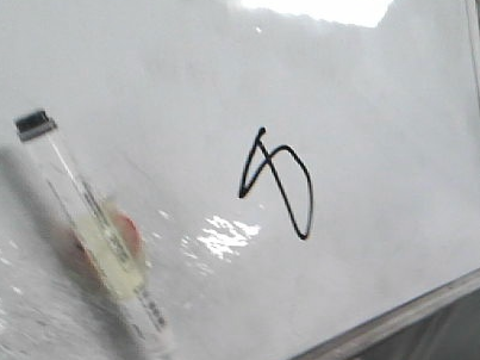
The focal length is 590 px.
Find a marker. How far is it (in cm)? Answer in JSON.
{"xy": [92, 224], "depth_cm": 25.2}
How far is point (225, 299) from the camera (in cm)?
33.6
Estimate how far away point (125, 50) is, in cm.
29.5
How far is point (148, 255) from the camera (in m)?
0.300
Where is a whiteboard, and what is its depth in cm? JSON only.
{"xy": [159, 84], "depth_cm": 30.9}
